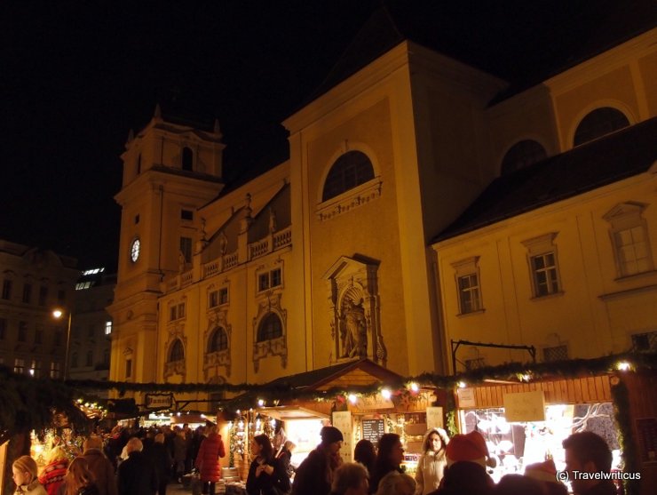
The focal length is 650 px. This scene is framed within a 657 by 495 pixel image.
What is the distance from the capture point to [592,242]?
55.5ft

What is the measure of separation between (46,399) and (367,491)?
5.15 meters

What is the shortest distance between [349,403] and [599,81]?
14.2 metres

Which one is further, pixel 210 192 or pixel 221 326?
pixel 210 192

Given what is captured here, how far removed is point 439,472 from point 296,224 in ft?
63.1

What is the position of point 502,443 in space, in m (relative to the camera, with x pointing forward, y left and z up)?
(11.16, -2.98, -3.35)

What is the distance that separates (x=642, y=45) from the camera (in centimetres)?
1984

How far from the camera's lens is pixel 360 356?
73.0ft

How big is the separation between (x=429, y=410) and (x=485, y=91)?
16119 millimetres

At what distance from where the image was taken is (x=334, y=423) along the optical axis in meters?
13.8

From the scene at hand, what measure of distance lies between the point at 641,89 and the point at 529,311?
7889 mm

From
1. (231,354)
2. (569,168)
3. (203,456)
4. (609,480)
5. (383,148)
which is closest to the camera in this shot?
(609,480)

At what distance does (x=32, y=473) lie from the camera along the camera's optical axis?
6684 mm

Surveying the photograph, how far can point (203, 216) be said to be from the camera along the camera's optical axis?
4153 cm

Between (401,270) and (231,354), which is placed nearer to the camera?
(401,270)

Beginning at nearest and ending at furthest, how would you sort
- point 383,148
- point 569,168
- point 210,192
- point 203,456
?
point 203,456
point 569,168
point 383,148
point 210,192

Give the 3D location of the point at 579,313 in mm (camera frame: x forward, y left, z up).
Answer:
(16906, -6485, -1699)

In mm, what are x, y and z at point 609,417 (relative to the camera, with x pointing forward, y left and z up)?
(10102, -4341, -2620)

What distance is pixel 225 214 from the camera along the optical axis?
3953 centimetres

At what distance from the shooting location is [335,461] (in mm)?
7465

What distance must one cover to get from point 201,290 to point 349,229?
1320 cm

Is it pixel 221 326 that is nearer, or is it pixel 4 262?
pixel 221 326

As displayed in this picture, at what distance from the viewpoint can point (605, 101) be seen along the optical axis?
20938 millimetres
